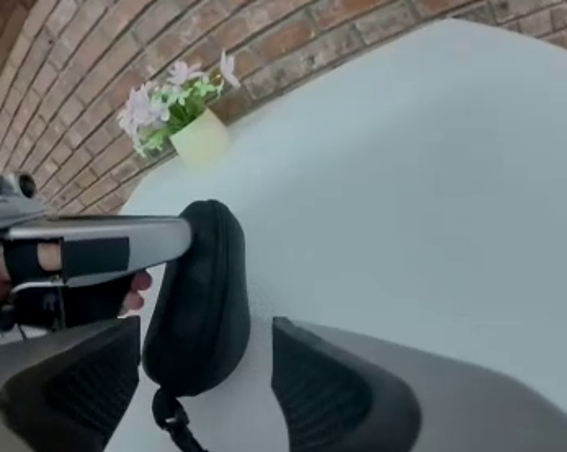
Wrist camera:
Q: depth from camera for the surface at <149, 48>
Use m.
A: 0.376
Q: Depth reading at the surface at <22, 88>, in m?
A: 0.370
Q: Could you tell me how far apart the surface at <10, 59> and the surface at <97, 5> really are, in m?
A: 0.350
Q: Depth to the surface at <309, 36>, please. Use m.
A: 0.393
